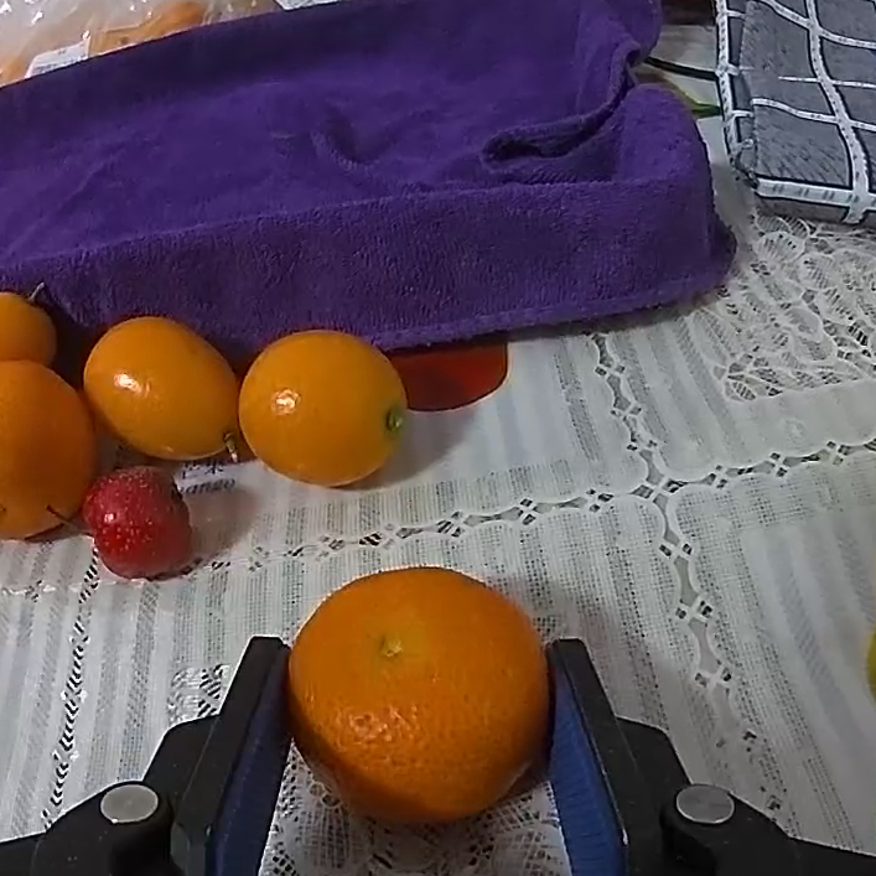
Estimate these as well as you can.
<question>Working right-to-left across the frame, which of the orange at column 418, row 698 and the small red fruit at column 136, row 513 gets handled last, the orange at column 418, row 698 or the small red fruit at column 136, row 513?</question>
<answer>the small red fruit</answer>
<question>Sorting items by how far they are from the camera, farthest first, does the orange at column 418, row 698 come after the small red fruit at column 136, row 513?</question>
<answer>yes</answer>
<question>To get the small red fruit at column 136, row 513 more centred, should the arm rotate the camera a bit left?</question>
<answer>yes</answer>
